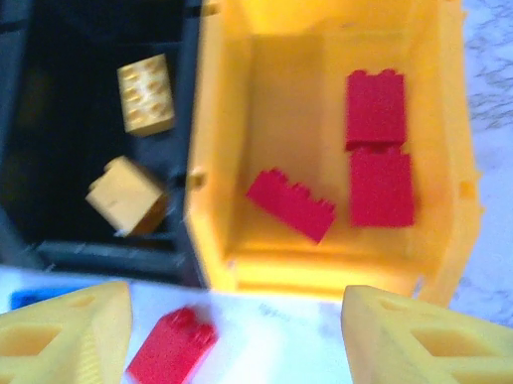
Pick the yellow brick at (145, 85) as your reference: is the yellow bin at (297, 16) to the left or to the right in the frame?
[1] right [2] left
1
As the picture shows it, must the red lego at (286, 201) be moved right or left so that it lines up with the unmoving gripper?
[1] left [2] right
1
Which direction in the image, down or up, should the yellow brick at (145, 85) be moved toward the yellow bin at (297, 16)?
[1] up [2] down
1
